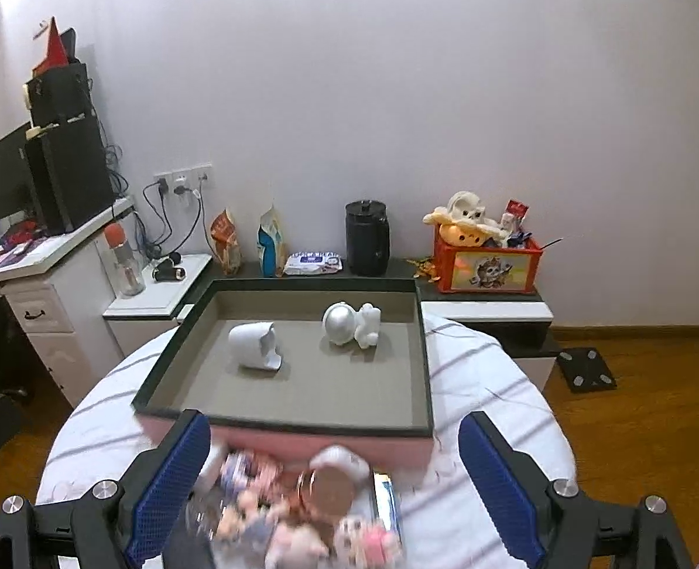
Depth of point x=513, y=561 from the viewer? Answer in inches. 7.7 in.
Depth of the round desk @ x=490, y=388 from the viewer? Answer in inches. 14.2 in.
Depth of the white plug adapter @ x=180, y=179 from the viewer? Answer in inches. 46.2 in.
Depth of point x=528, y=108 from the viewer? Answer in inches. 39.7 in.
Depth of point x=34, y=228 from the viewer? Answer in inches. 39.2 in.
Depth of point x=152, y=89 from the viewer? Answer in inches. 39.8 in.
